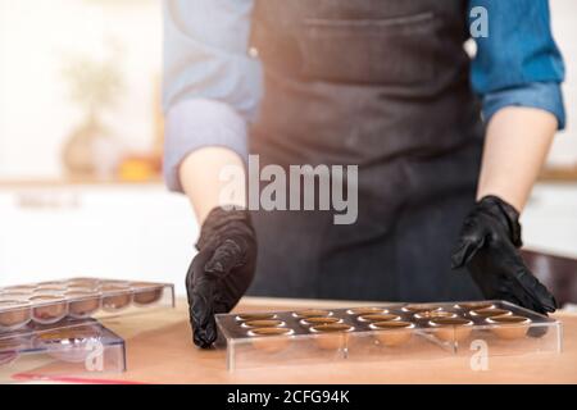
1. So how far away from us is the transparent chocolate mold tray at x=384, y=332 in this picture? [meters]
0.925 m
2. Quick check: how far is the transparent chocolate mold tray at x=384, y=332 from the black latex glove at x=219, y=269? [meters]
0.176 m
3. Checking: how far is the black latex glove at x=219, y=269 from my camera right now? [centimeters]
103.4 cm
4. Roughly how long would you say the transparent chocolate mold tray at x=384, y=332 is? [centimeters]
26.8 cm
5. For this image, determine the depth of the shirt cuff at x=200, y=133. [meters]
1.261 m
